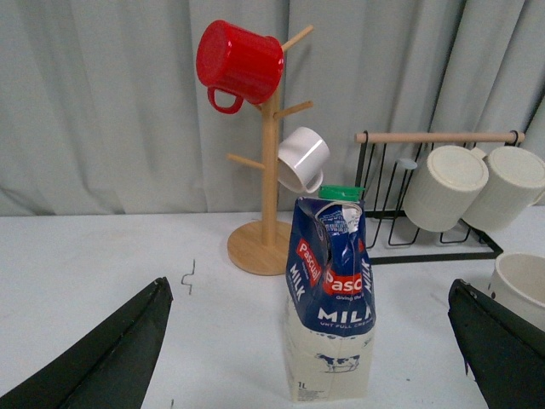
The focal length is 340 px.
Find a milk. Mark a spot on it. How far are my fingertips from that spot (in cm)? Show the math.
Where the fingertips would meet: at (302, 281), depth ≈ 10.2 cm
Milk: at (331, 298), depth ≈ 23.5 cm
Forward = object depth − fingertip depth = 23.5 − 10.2 = 13.3 cm
Right of the fingertips ≈ 3.2 cm
Down from the fingertips ≈ 4.0 cm
Distance = √(forward² + right² + down²) = √(13.3² + 3.2² + 4.0²) = 14.3 cm
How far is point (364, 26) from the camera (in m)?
0.438
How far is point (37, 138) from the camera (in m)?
0.491
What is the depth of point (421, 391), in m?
0.330
